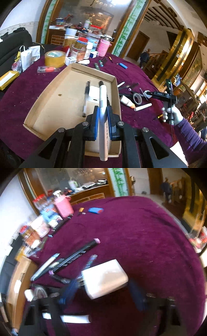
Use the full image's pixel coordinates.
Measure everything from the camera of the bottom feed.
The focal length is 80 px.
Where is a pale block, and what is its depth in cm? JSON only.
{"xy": [105, 278], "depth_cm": 11.2}
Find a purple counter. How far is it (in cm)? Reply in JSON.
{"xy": [148, 239], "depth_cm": 16.7}
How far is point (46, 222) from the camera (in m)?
0.356
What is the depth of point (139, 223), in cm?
21.0
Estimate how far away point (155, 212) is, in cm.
22.7
